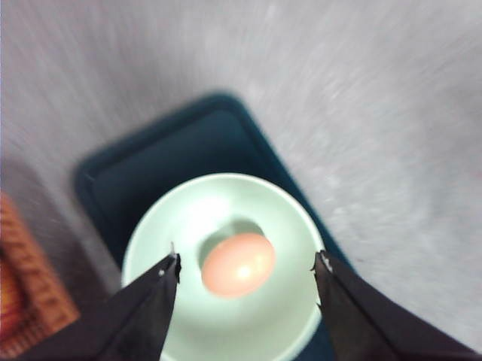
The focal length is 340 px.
How wide do my fingers need to spread to hold the brown egg at (238, 266) (cm)? Tell me briefly.
Approximately 5.9 cm.
Compute the depth of the brown egg at (238, 266) in camera coordinates. Use cm. Tell me briefly.
About 26.6 cm from the camera.
Quick one: depth of the bowl (cm)? Tell me briefly.
Approximately 26.2 cm.
How far does the bowl at (268, 323) sit from the brown egg at (238, 266) (cm)? Answer in a sentence.
I get 4.8 cm.
